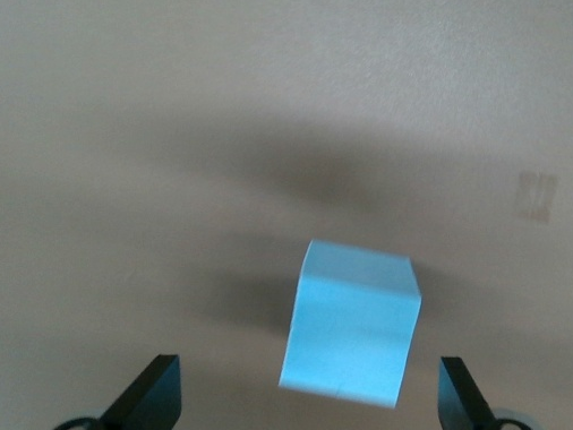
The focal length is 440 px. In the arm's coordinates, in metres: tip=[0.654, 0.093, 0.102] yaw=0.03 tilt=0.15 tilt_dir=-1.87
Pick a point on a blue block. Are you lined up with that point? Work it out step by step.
Blue block: at (349, 321)
Spot straight below the gripper: (324, 292)
Error right in the picture ≈ 0.013 m
Error up in the picture ≈ -0.016 m
Picture right, in the arm's axes = (cos(yaw), sin(yaw)) = (cos(0.03), sin(0.03)) = (1.000, 0.030)
Picture up, in the arm's axes = (-sin(yaw), cos(yaw)) = (-0.030, 1.000)
Move = error right * picture right + error up * picture up = 0.013 * (1.000, 0.030) + (-0.016) * (-0.030, 1.000) = (0.013, -0.016) m
Target = tip + move = (0.654, 0.093) + (0.013, -0.016) = (0.667, 0.077) m
Length of the move = sqrt(0.013^2 + (-0.016)^2) = 0.021 m
Lined up (within 0.02 m)? 0.021 >= 0.02, so no
